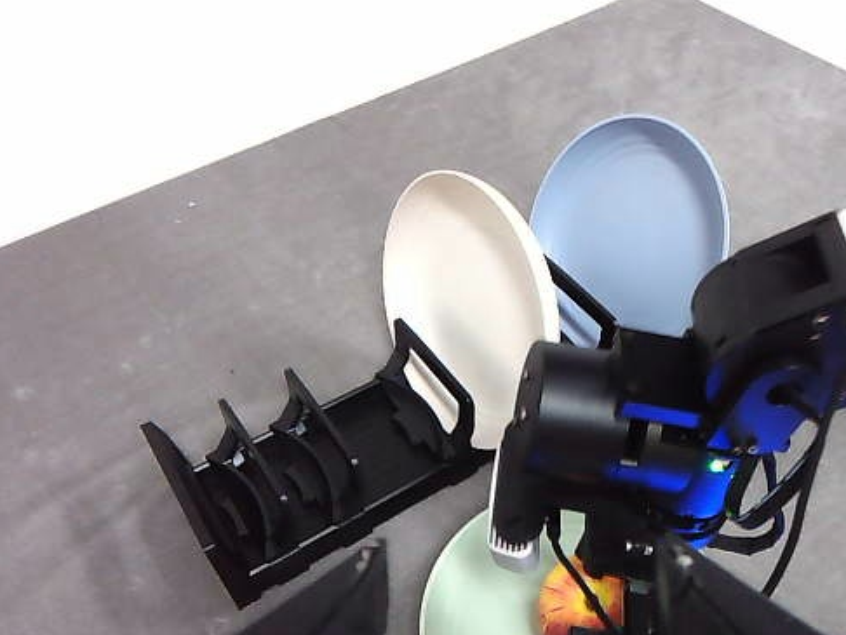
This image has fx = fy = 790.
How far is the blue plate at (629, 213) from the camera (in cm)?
64.5
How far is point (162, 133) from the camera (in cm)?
81.2
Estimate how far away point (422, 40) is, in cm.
94.3
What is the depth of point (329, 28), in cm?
85.9
